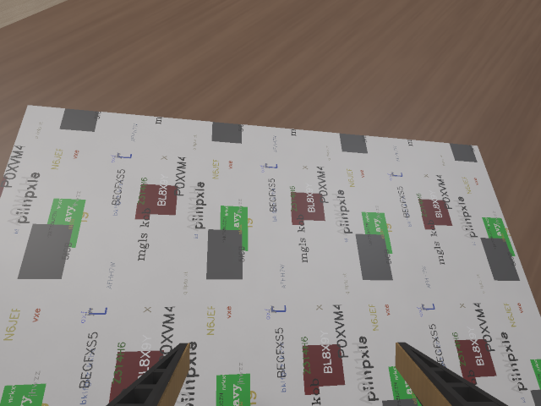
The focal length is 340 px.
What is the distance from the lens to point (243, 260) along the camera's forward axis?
179mm

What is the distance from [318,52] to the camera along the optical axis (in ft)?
0.863

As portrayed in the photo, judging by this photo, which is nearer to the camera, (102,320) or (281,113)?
(102,320)

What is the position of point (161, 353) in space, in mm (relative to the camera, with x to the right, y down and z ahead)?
(-49, 68, 153)

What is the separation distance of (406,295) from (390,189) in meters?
0.067

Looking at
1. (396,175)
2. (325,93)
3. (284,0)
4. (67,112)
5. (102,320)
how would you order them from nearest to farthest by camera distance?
(102,320) → (67,112) → (396,175) → (325,93) → (284,0)

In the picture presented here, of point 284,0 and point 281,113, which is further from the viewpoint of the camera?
point 284,0

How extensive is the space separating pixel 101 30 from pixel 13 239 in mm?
150

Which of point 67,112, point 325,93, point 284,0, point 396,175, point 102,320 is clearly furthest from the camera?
point 284,0

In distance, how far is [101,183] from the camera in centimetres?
18.3

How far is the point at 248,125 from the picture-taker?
219 millimetres

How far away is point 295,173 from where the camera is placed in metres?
0.210

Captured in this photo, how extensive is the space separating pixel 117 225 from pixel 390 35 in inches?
10.38

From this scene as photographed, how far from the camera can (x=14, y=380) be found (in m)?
0.139

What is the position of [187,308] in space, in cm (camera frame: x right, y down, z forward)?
(-4.0, 5.1, 16.4)

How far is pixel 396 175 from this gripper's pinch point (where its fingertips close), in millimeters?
148

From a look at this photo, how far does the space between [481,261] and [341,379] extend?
0.115 meters

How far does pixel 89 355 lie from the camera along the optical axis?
0.485ft

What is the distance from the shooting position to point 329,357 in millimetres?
167

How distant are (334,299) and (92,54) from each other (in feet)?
0.697

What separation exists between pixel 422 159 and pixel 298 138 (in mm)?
88

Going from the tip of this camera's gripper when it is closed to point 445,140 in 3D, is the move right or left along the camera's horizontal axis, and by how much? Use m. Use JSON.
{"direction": "right", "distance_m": 0.119}

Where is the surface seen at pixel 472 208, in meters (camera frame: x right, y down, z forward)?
(0.133, 0.004, 0.225)

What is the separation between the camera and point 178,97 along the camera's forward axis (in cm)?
21.8

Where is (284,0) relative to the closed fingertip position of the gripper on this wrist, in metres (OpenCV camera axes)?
(0.004, -0.220, 0.166)
